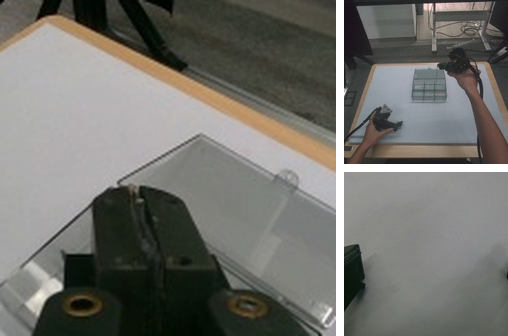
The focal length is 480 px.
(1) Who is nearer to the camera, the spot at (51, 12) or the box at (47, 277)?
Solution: In the depth comparison of the spot at (51, 12) and the box at (47, 277), the closer one is the box at (47, 277).
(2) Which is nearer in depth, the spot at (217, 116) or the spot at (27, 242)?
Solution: Comparing the spot at (217, 116) with the spot at (27, 242), the nearer to the camera is the spot at (27, 242).
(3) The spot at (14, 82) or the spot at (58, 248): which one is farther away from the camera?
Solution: Of the two, the spot at (14, 82) and the spot at (58, 248), the farther is the spot at (14, 82).
